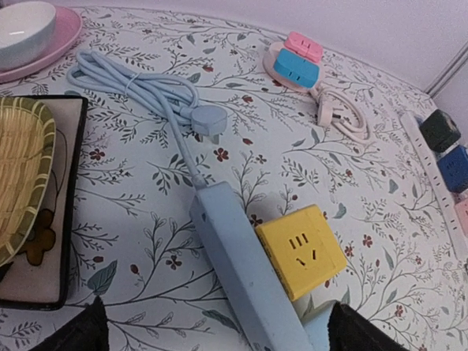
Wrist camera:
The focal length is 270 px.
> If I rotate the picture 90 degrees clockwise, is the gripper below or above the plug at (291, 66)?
Above.
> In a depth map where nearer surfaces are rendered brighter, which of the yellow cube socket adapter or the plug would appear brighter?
The yellow cube socket adapter.
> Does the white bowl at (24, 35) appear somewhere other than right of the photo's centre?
Yes.
